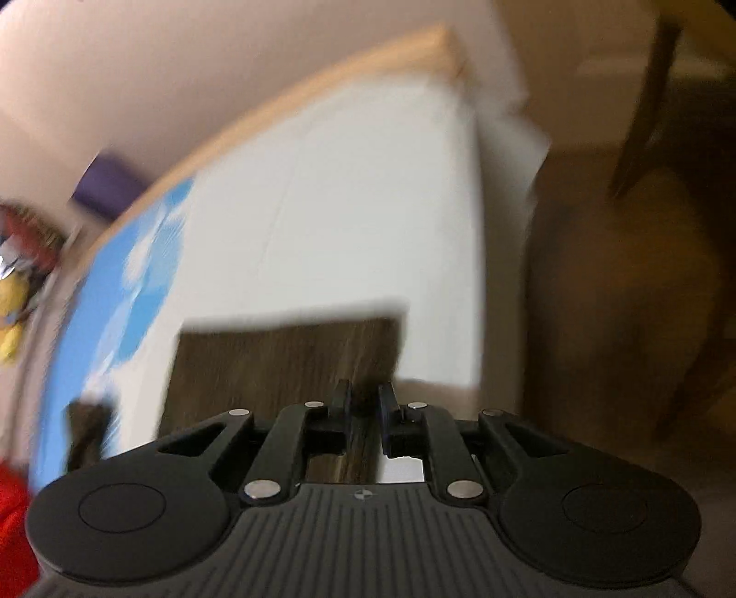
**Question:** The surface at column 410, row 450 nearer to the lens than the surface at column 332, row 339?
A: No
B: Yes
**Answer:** B

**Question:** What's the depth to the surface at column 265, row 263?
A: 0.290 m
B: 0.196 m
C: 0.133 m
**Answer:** A

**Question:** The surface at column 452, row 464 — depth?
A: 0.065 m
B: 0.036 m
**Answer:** A

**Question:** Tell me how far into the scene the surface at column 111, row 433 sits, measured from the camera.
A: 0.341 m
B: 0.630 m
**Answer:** A

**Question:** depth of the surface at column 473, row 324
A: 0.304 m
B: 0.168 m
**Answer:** B

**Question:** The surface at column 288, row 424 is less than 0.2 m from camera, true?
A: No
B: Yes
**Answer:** B

